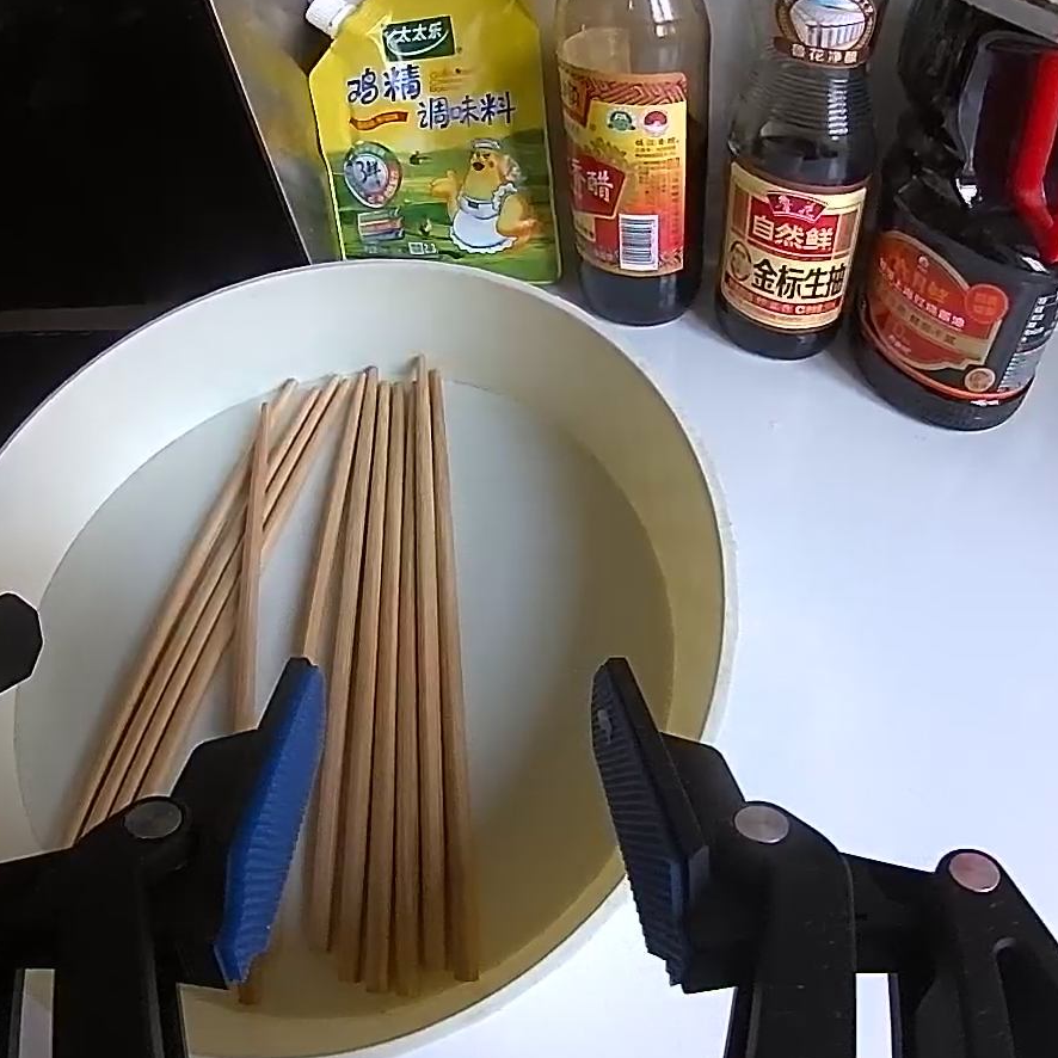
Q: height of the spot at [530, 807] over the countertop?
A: 0.9 inches
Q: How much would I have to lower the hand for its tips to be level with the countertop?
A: 4.9 inches
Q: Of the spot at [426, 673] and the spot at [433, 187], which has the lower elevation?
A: The spot at [426, 673]
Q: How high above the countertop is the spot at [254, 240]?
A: 2.2 inches
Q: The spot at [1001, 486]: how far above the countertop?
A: 0.0 inches
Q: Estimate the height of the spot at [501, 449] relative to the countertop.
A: 1.0 inches
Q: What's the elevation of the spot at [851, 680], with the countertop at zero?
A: 0.0 inches
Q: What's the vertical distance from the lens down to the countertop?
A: 9.8 inches
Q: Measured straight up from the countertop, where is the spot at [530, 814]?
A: 0.9 inches
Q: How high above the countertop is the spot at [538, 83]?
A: 4.4 inches
